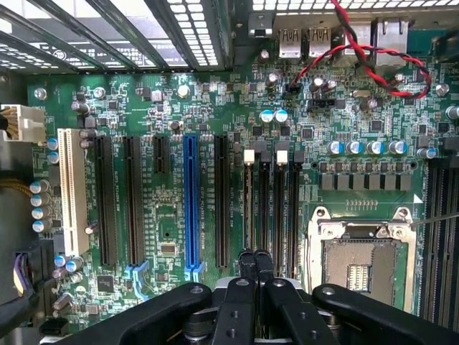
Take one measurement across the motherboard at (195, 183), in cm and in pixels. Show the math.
True size ≈ 26.8 cm
Edges: (37, 192), (427, 171)
Apparent size = √((427 − 37)² + (192 − 171)²) = 391 px
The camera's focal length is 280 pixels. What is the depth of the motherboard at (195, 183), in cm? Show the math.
Depth = focal length × true size / apparent size = 280 × 26.8 / 391 = 19.2 cm
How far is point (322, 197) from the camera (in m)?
0.194
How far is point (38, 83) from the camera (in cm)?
19.4
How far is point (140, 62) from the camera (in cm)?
17.6
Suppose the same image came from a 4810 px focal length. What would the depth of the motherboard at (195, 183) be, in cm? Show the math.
Depth = focal length × true size / apparent size = 4810 × 26.8 / 391 = 329.7 cm
